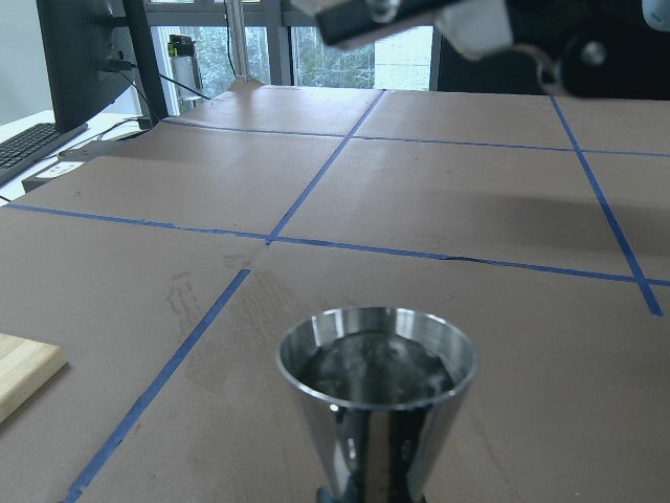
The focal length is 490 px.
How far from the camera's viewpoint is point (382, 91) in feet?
4.045

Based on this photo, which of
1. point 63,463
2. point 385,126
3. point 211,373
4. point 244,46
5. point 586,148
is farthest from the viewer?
point 244,46

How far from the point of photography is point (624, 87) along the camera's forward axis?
0.331 ft

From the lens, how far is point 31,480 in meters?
0.310

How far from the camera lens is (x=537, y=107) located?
1070mm

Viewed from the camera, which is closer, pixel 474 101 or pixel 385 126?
pixel 385 126

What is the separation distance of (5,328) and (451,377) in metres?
0.447

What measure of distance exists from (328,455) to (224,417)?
0.780 ft

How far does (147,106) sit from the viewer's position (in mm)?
1164

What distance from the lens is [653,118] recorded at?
0.976m

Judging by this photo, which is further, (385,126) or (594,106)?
(594,106)

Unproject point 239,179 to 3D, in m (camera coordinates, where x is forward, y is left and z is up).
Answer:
(0.744, 0.147, 0.114)

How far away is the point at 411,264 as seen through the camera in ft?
1.720

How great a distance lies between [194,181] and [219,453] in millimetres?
499

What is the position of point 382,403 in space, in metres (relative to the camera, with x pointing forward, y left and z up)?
(0.156, -0.015, -0.048)

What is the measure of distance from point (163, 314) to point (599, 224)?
1.672 feet

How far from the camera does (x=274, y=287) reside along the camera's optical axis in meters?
0.493

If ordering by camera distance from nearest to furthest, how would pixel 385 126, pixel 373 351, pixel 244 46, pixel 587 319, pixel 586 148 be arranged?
pixel 373 351 → pixel 587 319 → pixel 586 148 → pixel 385 126 → pixel 244 46

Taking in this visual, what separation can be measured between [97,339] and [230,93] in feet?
3.071

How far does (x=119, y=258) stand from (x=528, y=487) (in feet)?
1.509

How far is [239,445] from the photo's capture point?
1.084 ft

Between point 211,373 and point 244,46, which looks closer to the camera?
point 211,373

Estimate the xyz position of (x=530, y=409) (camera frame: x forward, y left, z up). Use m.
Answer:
(0.352, -0.141, -0.112)
